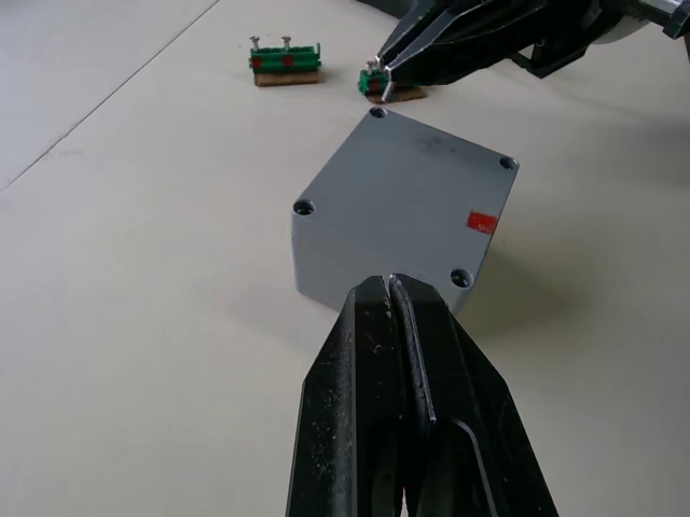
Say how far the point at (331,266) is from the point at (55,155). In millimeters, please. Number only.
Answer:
184
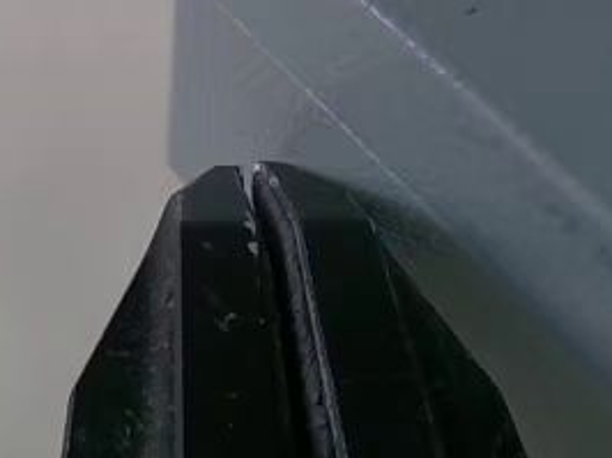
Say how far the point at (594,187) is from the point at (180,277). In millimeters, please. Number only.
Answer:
32
